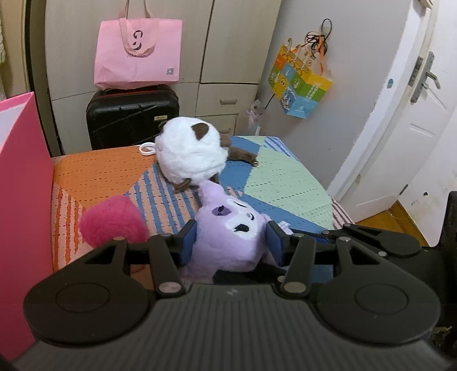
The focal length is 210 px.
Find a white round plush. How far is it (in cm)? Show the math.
Location: (184, 157)
Edge pixels: (159, 165), (219, 133)
Size in pixels = √((219 − 159)² + (165 − 133)²) = 68 px
Real size ≈ 7.3 cm
Distance = focal length × real size / size in pixels = 210 × 7.3 / 68 = 22.5 cm
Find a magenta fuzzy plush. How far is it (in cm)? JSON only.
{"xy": [114, 217], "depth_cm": 15.2}
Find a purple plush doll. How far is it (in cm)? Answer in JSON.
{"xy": [230, 229], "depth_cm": 13.9}
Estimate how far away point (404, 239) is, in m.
0.136
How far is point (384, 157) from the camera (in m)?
0.716
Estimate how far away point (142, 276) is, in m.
0.156
